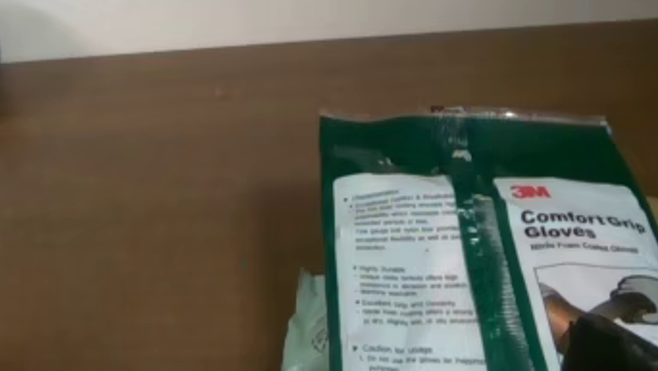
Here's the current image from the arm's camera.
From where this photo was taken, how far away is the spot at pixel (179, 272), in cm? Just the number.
35.3
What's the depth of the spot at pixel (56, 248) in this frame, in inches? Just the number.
14.4
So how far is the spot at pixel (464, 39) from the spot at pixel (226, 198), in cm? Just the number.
32.9
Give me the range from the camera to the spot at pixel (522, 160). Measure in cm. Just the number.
29.5
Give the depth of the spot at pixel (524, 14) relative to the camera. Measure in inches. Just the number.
25.1
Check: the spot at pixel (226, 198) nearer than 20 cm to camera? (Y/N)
N
